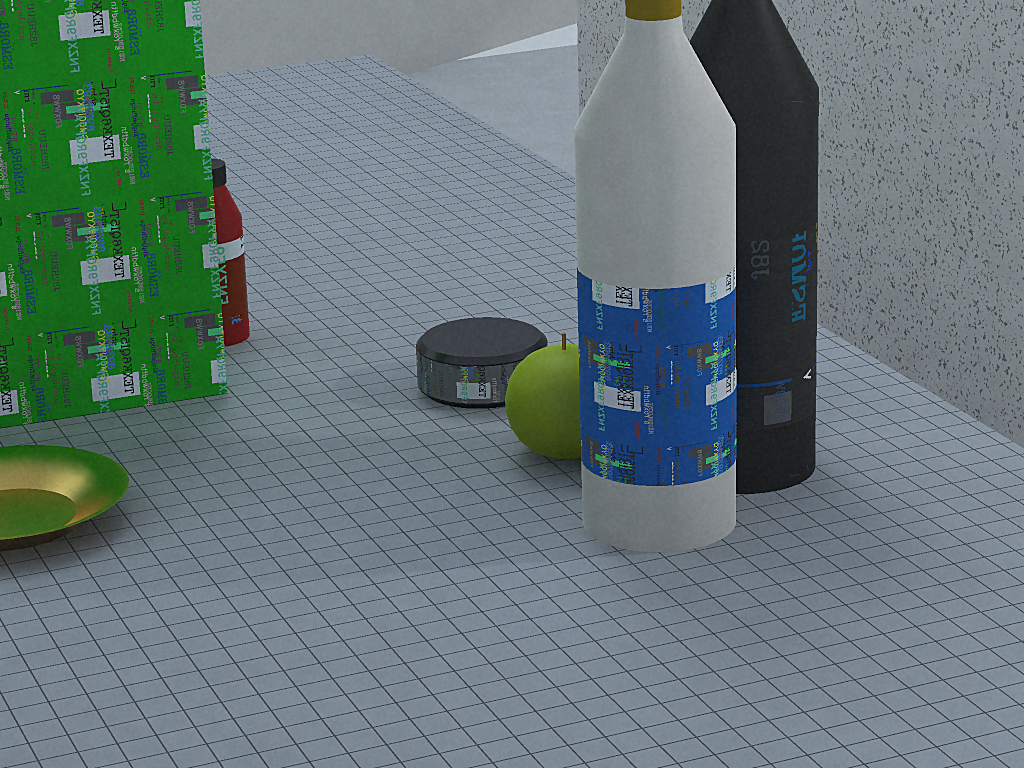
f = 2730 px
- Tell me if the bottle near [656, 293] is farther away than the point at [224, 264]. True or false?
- false
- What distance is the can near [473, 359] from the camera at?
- 5.7ft
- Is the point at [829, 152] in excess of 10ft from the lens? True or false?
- false
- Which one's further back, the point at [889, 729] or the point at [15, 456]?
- the point at [15, 456]
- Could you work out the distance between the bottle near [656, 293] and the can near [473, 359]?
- 0.9ft
